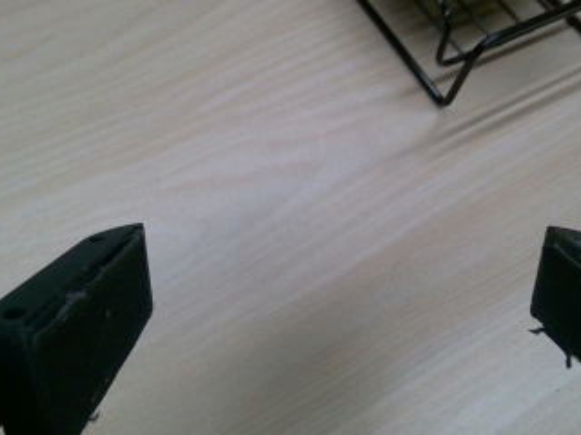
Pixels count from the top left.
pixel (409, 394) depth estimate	15.2 cm
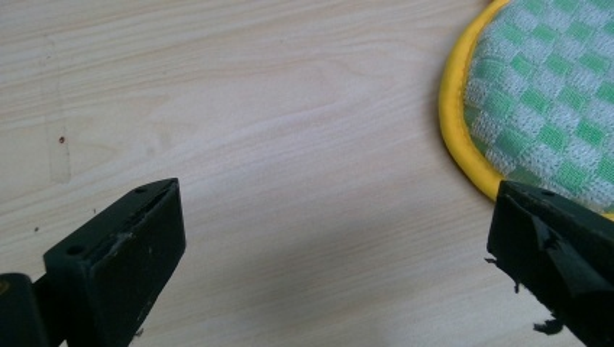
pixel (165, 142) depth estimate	15.4 cm
